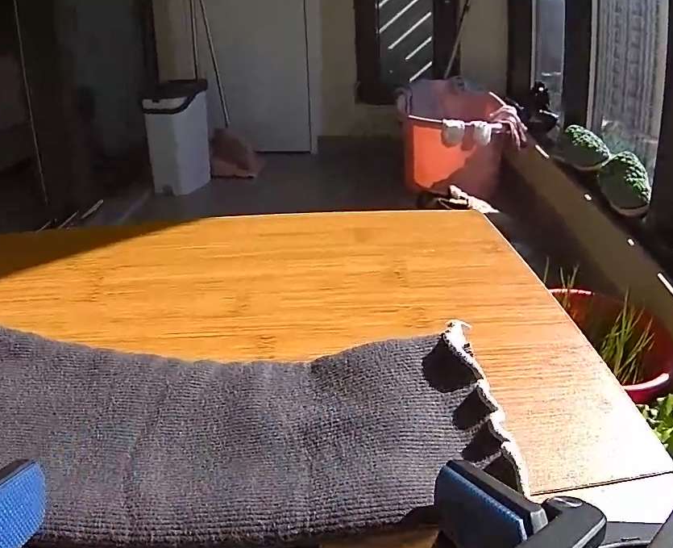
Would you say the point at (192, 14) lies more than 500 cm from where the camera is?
no
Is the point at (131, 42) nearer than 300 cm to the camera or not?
yes
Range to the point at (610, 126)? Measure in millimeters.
1609 mm
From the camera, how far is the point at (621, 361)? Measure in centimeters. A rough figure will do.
98 cm
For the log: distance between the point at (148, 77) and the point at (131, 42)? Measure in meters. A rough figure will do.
0.17 m
